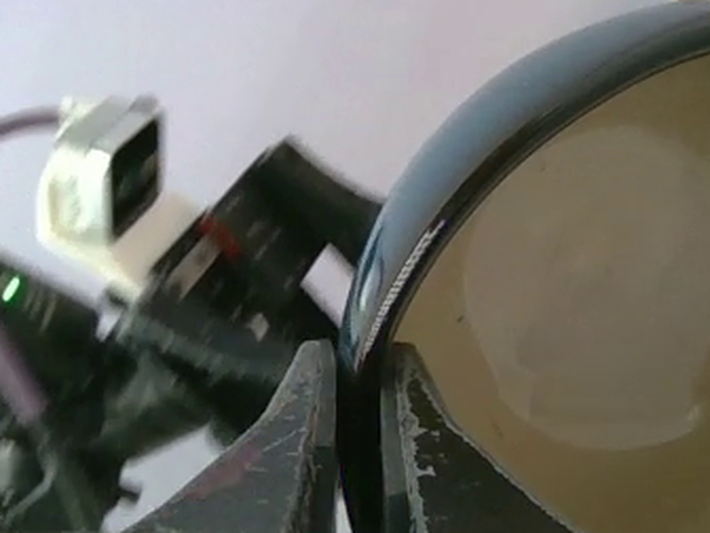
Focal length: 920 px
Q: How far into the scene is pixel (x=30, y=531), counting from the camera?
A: 41.6 centimetres
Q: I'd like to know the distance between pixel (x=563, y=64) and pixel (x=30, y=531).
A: 37.0 centimetres
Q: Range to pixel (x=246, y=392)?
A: 32.6 centimetres
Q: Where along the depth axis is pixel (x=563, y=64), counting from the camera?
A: 12.3 centimetres
